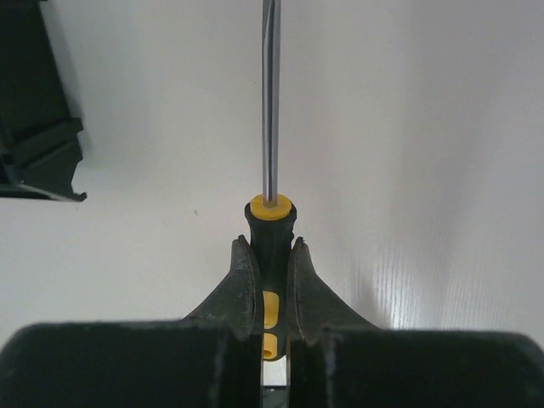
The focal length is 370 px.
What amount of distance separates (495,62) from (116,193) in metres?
0.31

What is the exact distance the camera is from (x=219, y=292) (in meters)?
0.09

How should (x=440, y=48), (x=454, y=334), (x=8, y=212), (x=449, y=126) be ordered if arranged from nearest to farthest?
(x=454, y=334)
(x=440, y=48)
(x=449, y=126)
(x=8, y=212)

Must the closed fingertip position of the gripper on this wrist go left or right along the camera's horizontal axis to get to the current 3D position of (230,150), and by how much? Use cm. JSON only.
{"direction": "left", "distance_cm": 3.5}

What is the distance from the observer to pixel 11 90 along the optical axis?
0.23 m

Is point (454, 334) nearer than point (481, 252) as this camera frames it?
Yes

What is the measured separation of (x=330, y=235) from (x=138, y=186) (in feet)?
0.56

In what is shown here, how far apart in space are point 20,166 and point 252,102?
0.16 meters

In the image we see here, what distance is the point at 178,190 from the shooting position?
31.7cm

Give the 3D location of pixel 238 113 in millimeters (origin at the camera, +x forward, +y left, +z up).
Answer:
(276, 25, 68)

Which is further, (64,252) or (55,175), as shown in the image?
(64,252)

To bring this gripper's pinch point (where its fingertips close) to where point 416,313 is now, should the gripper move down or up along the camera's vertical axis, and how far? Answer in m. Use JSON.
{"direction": "down", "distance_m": 0.090}

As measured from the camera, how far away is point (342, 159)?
0.935ft

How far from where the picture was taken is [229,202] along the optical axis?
31.6 centimetres

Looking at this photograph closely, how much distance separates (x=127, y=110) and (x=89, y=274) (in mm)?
187

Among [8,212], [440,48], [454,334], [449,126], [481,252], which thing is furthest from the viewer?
[8,212]

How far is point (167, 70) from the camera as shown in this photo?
0.875ft

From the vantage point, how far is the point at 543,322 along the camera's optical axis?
0.34 m

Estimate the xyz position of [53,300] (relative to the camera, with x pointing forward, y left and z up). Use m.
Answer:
(0.403, 0.238, -0.105)

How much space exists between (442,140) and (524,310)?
198 mm

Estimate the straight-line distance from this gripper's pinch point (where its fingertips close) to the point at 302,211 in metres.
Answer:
0.17

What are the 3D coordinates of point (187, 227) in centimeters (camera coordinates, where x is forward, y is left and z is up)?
(33.5, 7.7, -2.1)

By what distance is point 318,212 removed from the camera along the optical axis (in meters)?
0.31

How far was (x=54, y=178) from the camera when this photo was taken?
266mm

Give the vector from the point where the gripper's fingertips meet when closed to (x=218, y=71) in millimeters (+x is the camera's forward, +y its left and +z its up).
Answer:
(114, 41, 112)

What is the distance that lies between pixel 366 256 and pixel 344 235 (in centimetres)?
3.0

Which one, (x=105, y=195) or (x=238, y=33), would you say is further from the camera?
(x=105, y=195)
